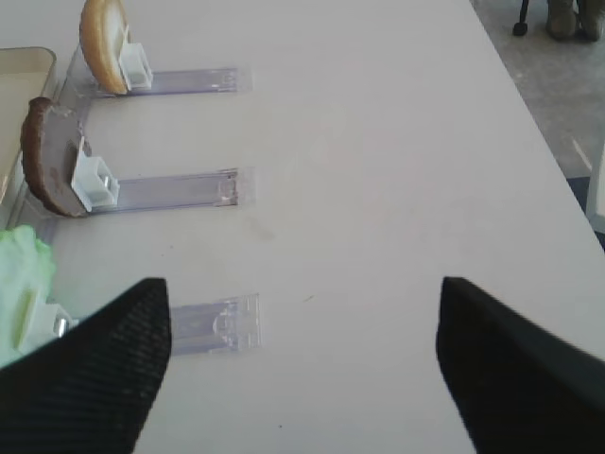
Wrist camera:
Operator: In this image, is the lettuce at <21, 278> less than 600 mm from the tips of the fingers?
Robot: yes
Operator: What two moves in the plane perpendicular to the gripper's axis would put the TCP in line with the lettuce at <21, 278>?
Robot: left by 171 mm / down by 73 mm
